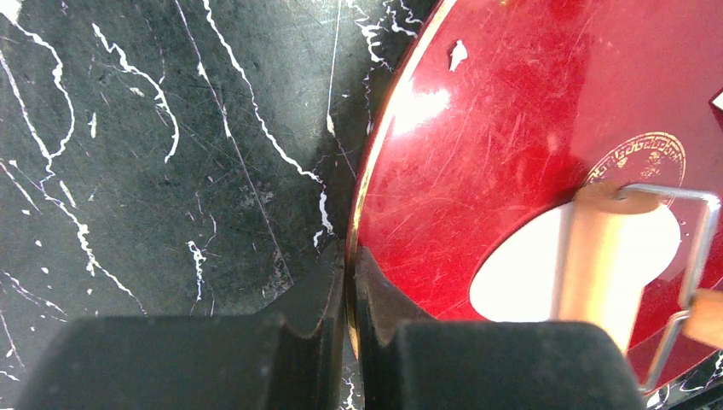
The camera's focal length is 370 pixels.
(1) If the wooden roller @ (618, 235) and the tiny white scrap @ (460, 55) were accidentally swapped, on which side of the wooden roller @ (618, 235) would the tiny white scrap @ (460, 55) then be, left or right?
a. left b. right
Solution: b
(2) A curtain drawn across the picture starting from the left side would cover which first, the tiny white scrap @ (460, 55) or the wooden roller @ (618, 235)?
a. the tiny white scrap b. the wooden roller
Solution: a
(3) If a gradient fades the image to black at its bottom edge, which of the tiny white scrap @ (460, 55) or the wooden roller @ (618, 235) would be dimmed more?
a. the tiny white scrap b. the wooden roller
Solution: b
